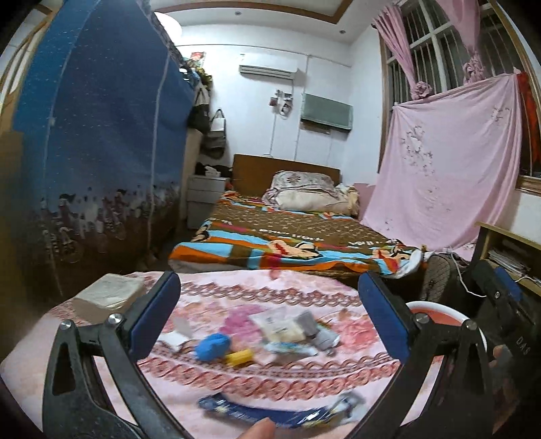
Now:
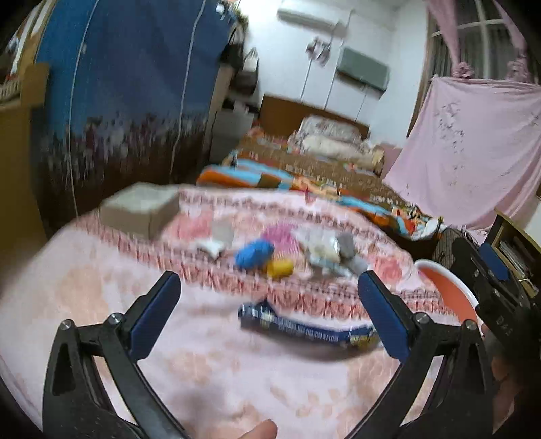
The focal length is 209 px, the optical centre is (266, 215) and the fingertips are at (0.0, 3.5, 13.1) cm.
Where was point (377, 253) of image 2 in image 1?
[349, 318]
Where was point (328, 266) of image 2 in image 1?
[289, 348]
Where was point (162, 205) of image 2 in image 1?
[128, 298]
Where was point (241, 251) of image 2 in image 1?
[200, 346]
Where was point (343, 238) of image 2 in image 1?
[304, 319]
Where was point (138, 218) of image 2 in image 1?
[106, 314]
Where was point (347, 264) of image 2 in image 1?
[312, 341]
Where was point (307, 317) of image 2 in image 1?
[268, 403]
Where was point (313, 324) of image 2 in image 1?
[274, 408]
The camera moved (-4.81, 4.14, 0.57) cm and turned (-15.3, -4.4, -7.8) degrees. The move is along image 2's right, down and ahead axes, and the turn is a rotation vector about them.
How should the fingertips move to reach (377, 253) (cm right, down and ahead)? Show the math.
Match in image 1: (349, 318)
Lens distortion: too large to triangulate
Depth ≈ 31.7 cm
Right of the camera ≈ 19.0 cm
Down from the camera ≈ 6.6 cm
Offset = (right, down, depth) - fingertips = (19.0, 6.6, 31.7) - (0.0, 3.5, 13.1) = (19.0, 3.1, 18.6) cm
Between the fingers? no
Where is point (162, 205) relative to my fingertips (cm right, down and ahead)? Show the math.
Match in image 1: (128, 298)
Lens distortion: too large to triangulate
Depth ≈ 27.0 cm
Right of the camera ≈ -14.8 cm
Down from the camera ≈ -1.3 cm
Offset = (right, down, depth) - fingertips = (-14.8, -1.3, 27.0) - (0.0, 3.5, 13.1) = (-14.8, -4.8, 13.9) cm
Between the fingers? no
